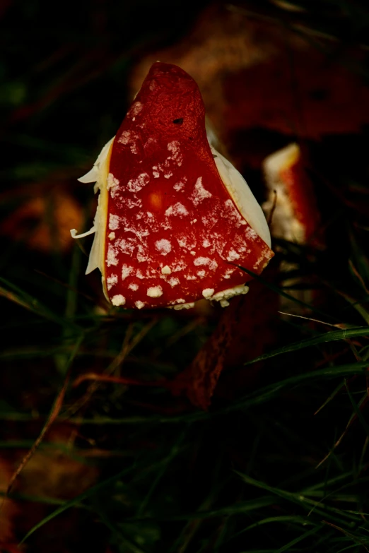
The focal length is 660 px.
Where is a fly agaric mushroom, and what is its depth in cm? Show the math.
Pixel: (172, 204)
Edges: (153, 64), (187, 308)
Apparent size = √((187 - 153)² + (308 - 64)²) = 246 px
Real size ≈ 8.0 cm
Distance from the camera = focal length × real size / apparent size = 660 × 8.0 / 246 = 21.5 cm
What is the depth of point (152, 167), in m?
0.21
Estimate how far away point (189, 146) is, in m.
0.21
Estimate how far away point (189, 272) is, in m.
0.21
